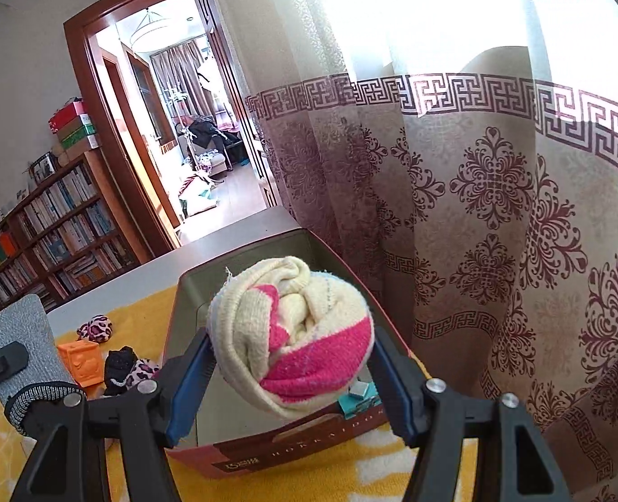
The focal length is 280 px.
- is the point at x=375, y=223 nearer to camera compared to the point at x=212, y=321
- no
- is the point at x=285, y=381 nearer to camera compared to the point at x=423, y=341
- yes
- is the point at x=406, y=378 nearer to camera compared to the point at x=418, y=285
- yes
